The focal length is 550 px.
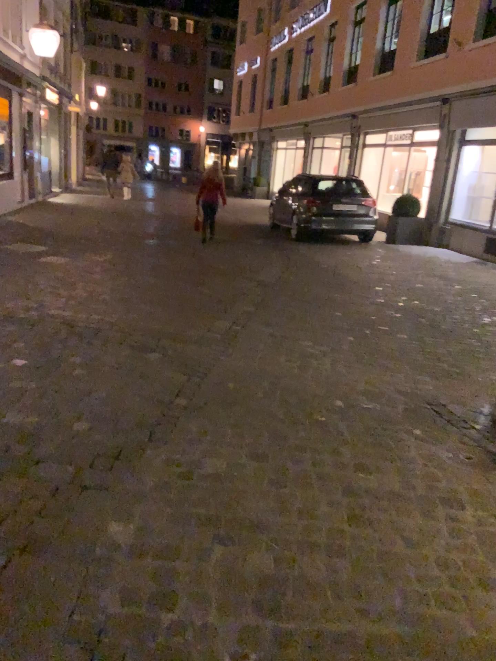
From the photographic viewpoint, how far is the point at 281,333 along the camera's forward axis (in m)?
4.75

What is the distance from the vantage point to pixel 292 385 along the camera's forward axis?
3604 mm

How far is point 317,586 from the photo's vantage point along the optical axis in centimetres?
186

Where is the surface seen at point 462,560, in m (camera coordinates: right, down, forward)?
(0.79, 0.87, 2.03)

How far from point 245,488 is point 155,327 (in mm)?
2456

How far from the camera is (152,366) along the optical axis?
377 centimetres

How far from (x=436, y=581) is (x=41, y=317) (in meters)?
3.71

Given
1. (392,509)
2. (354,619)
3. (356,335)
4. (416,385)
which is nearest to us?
(354,619)

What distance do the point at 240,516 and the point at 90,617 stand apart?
2.33ft

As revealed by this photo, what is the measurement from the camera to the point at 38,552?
6.38 ft

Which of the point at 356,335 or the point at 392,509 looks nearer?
the point at 392,509

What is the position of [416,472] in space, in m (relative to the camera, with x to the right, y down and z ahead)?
(0.80, 0.71, 2.60)

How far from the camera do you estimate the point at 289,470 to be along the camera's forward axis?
2580 millimetres

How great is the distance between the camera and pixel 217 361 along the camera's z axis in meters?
3.98

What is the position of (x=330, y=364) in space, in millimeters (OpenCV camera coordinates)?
(613, 299, 4035)

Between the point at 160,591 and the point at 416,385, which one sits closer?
the point at 160,591

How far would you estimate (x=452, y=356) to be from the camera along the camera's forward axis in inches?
174

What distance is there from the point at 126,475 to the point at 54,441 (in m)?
0.46

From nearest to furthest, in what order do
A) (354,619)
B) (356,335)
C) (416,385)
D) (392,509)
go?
(354,619), (392,509), (416,385), (356,335)

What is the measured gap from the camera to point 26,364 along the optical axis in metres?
3.56

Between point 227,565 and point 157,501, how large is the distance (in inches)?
19.5

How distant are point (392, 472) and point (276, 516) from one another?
67 cm
